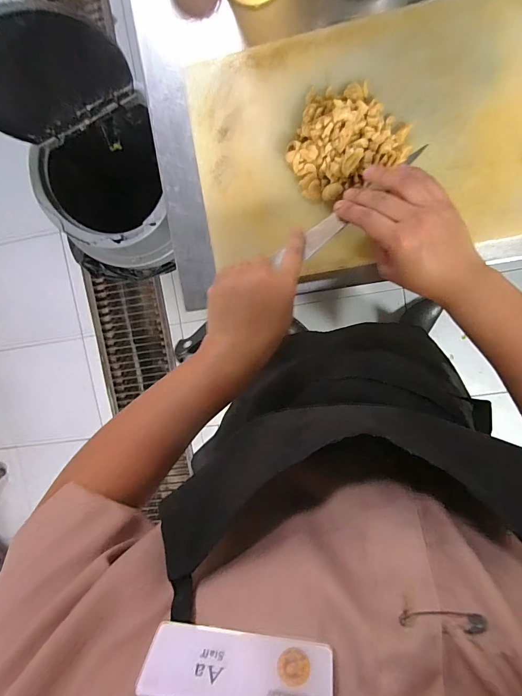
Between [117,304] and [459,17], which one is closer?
[459,17]

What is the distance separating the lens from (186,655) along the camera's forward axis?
150mm

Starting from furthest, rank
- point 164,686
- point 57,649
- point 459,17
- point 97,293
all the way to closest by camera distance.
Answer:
point 97,293 > point 459,17 > point 57,649 > point 164,686

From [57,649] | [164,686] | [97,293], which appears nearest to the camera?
[164,686]

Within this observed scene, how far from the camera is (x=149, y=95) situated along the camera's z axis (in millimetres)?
447

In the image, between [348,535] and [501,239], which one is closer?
[348,535]

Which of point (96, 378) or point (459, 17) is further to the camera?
point (96, 378)

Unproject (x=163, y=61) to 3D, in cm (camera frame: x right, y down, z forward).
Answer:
(-11.4, -34.1, 43.7)

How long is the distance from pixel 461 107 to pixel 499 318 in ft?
0.82

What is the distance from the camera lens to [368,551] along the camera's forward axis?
0.582ft

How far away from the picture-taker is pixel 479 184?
38.8 centimetres

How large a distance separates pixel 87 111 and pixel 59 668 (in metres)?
0.88

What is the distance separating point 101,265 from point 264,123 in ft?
2.22

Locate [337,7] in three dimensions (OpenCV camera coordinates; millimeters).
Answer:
(86, -378, 399)

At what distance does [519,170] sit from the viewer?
37.8 centimetres

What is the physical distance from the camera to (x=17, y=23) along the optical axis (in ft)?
1.83

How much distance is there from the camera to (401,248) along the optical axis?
0.31m

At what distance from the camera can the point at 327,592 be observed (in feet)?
0.55

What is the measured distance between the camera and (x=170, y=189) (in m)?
0.45

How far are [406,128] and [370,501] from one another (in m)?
0.38

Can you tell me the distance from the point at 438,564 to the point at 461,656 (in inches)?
1.35

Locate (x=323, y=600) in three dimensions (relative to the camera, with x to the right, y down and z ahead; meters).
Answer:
(0.029, 0.115, 0.164)

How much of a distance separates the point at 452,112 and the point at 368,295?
0.89m
